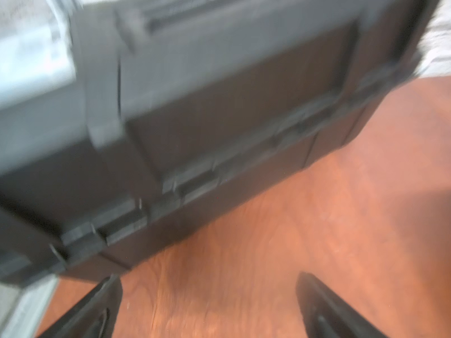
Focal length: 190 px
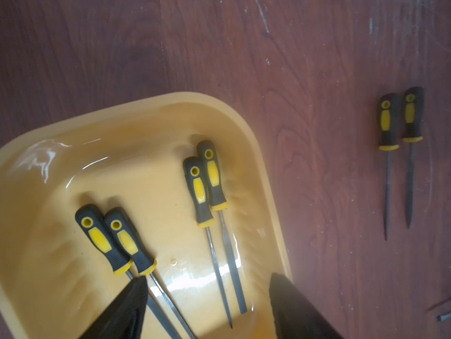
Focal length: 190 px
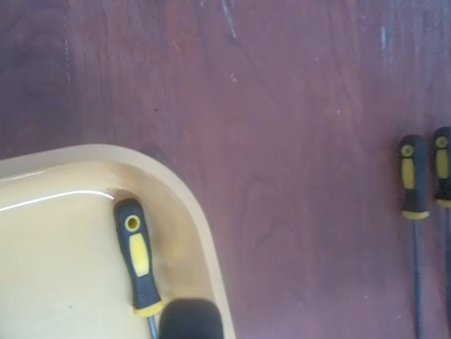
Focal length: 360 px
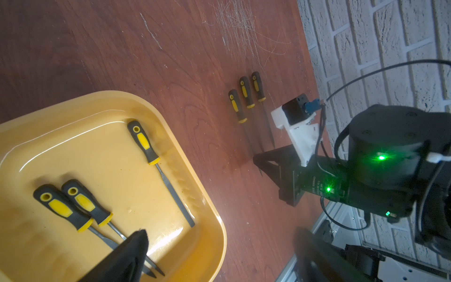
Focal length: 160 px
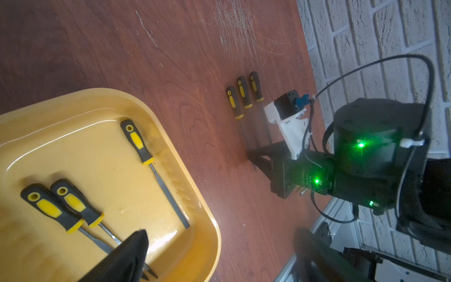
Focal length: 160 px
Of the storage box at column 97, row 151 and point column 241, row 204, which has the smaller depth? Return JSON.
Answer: {"value": "storage box at column 97, row 151"}
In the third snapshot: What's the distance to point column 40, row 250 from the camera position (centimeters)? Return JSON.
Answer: {"value_cm": 18.3}
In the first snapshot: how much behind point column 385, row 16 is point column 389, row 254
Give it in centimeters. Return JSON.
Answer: {"value_cm": 6.1}
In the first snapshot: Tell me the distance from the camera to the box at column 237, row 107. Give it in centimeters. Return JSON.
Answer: {"value_cm": 13.0}
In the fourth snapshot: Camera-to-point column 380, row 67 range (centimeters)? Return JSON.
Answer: {"value_cm": 44.9}
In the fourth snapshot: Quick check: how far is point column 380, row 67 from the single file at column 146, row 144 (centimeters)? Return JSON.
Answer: {"value_cm": 63.6}
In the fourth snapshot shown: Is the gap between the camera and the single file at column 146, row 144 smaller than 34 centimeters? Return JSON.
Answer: {"value": true}
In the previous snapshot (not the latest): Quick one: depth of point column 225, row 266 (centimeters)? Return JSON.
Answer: {"value_cm": 29.2}
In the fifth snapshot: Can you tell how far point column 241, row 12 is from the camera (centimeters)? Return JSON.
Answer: {"value_cm": 35.7}
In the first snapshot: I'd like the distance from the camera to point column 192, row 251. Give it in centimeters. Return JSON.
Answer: {"value_cm": 22.2}
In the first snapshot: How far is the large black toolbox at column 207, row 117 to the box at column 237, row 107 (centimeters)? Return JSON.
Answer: {"value_cm": 2.3}
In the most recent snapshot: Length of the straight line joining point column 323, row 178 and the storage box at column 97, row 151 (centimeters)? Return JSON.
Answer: {"value_cm": 30.6}
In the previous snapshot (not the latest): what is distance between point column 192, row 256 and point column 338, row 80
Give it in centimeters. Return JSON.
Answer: {"value_cm": 64.0}
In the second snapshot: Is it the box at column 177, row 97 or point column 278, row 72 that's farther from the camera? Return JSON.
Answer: {"value": "point column 278, row 72"}
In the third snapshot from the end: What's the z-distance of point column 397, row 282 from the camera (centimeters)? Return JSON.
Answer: {"value_cm": 30.1}
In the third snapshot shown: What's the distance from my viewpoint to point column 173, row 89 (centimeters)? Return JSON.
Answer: {"value_cm": 22.0}
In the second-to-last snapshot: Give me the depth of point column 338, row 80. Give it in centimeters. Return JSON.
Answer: {"value_cm": 53.4}
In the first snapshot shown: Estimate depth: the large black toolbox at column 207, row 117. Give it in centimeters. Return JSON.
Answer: {"value_cm": 12.1}
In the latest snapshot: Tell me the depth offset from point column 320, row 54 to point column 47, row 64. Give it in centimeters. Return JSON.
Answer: {"value_cm": -35.3}
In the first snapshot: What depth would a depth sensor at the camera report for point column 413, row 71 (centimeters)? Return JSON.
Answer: {"value_cm": 20.6}
